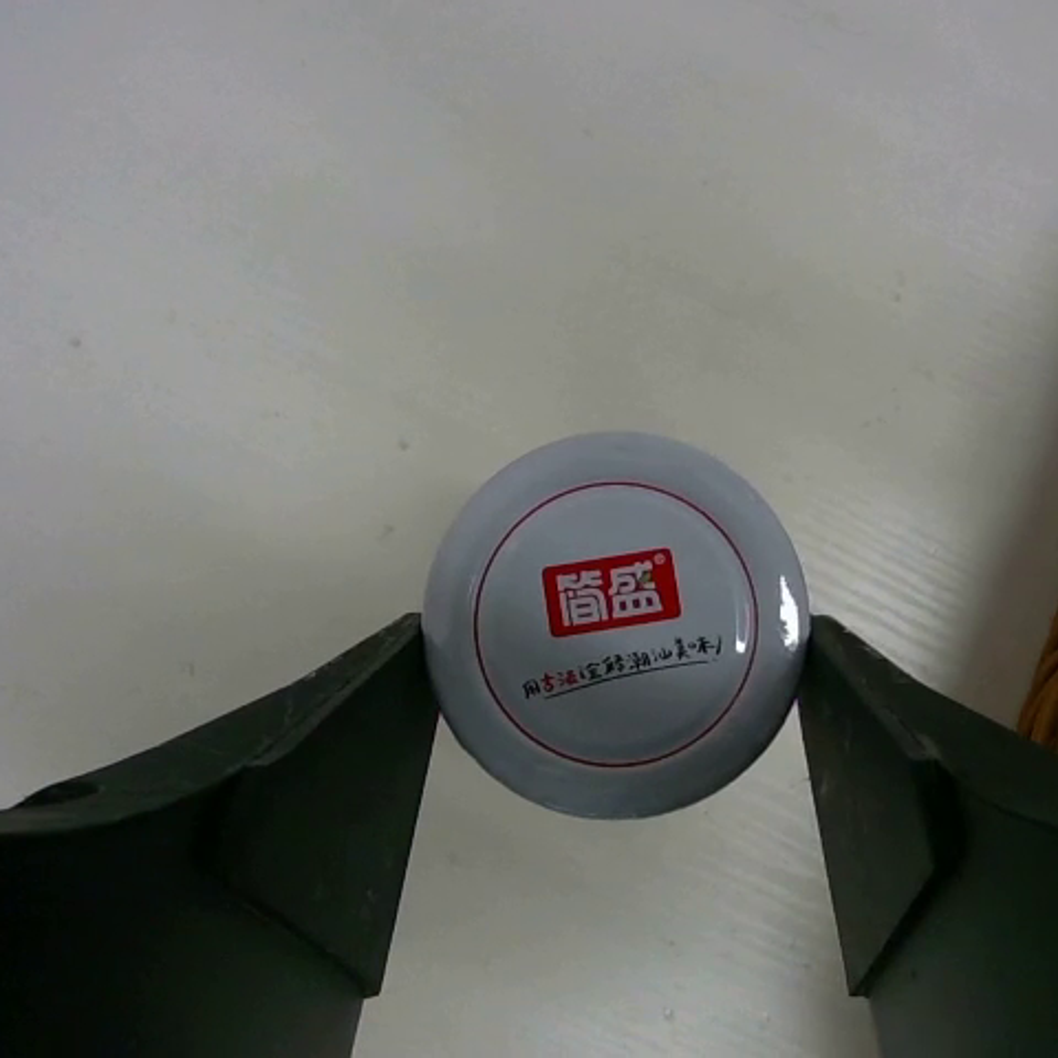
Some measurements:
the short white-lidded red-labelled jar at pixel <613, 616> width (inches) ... 2.3
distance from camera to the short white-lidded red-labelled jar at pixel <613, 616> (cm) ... 13.0
